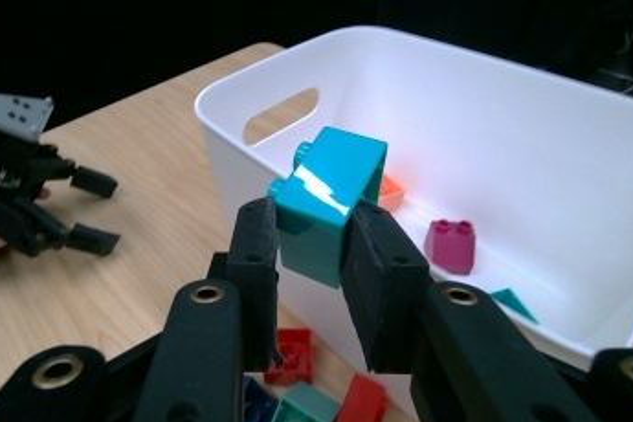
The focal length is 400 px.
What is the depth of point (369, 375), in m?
0.245
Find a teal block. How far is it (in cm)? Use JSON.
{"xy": [334, 178], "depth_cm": 11.0}
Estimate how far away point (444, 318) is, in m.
0.064
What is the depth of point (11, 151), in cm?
29.5
